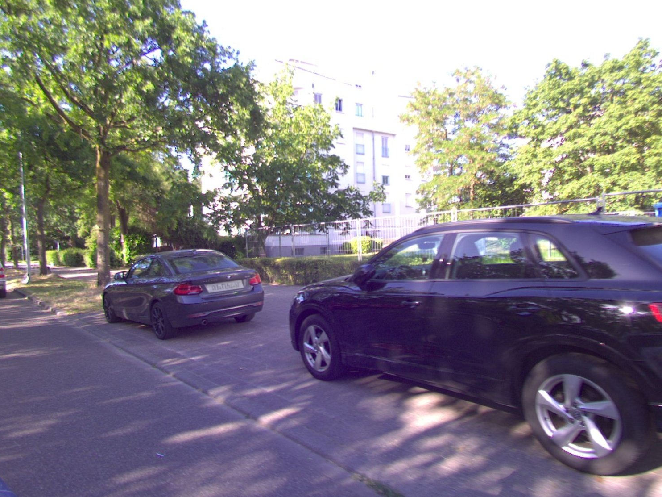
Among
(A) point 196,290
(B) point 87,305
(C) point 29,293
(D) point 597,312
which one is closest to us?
(D) point 597,312

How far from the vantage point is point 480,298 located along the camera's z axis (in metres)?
3.14

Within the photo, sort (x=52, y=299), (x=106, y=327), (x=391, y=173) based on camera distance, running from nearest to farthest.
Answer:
1. (x=106, y=327)
2. (x=52, y=299)
3. (x=391, y=173)

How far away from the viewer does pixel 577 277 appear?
107 inches

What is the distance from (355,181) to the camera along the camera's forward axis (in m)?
43.0

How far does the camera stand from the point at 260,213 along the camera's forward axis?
2036cm

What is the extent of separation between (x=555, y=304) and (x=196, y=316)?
18.1 feet

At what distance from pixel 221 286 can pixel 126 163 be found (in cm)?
2212

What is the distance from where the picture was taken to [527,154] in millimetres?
24639

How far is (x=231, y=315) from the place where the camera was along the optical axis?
725cm

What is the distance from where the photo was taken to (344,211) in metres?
24.6

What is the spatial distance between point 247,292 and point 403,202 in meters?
39.5

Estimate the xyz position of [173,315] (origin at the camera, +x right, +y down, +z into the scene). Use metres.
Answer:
(-2.51, 1.03, 7.08)

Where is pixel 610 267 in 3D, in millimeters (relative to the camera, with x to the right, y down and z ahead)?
(1683, 111, 2669)

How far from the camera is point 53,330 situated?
9225 mm

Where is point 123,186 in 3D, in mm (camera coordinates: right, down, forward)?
(-12914, -3714, 27799)

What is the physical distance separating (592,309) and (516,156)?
26483mm

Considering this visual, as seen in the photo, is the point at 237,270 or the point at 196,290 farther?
the point at 237,270

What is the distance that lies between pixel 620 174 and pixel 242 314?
20038 mm

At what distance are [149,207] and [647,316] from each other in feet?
97.4

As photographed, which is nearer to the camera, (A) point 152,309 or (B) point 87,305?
(A) point 152,309

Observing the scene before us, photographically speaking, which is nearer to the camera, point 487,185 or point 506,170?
point 506,170

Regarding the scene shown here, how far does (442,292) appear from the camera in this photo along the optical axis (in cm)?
350
